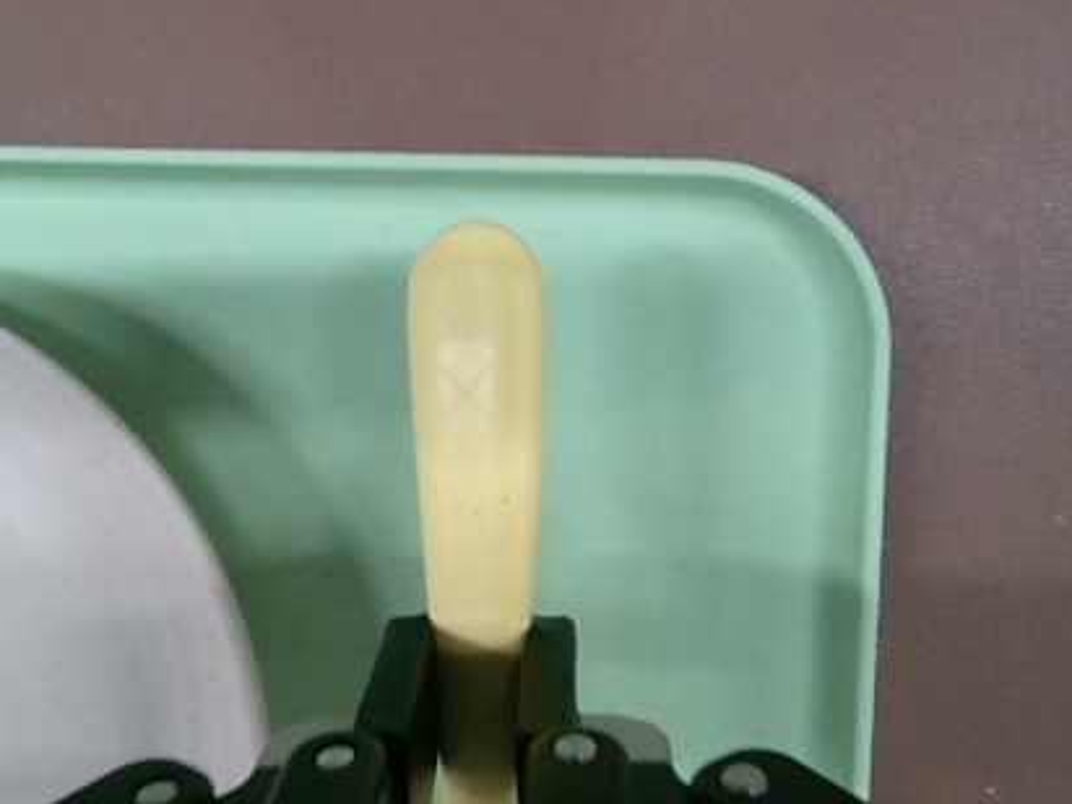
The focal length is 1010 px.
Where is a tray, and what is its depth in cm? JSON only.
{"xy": [219, 292], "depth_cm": 21.0}
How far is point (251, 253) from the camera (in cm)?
20.9
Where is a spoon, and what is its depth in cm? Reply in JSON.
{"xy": [474, 287], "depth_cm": 13.3}
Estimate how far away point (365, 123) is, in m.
0.209
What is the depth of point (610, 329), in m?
0.202
